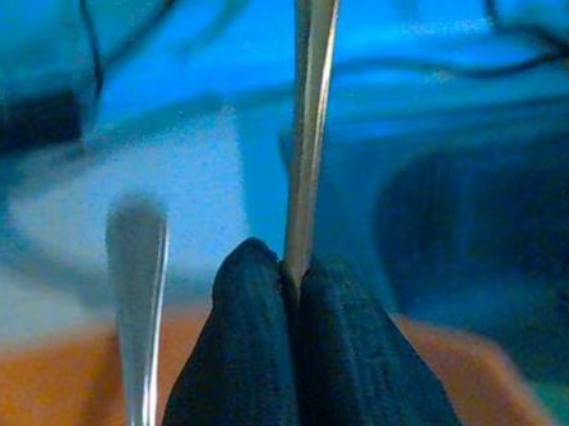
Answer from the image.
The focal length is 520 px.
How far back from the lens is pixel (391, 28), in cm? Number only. 42.7
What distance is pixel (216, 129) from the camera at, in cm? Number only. 37.6
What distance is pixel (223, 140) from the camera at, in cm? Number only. 36.7
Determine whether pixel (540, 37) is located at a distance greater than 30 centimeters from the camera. yep
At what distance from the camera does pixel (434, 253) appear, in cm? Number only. 46.3
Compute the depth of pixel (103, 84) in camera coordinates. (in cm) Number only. 39.1
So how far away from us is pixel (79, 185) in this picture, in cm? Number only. 33.7
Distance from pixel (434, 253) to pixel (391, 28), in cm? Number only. 19.2
